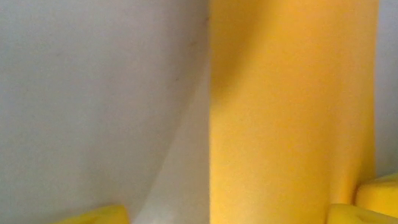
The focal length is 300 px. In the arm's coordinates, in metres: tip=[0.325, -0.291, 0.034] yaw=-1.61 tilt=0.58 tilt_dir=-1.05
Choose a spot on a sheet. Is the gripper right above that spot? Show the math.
Sheet: at (293, 110)
Going straight down, the gripper lands at: (207, 202)
Error right in the picture ≈ 0.036 m
Error up in the picture ≈ 0.030 m
Picture right, in the arm's axes = (cos(yaw), sin(yaw)) = (cos(-1.61), sin(-1.61)) = (-0.039, -0.999)
Picture up, in the arm's axes = (-sin(yaw), cos(yaw)) = (0.999, -0.039)
Move = error right × picture right + error up × picture up = 0.036 × (-0.039, -0.999) + 0.030 × (0.999, -0.039) = (0.029, -0.037) m
Goal = tip + move = (0.325, -0.291) + (0.029, -0.037) = (0.354, -0.328) m
Distance to move = √(0.029² + (-0.037)²) = 0.047 m
Lined up (within 0.02 m)? 0.047 ≥ 0.02, so no
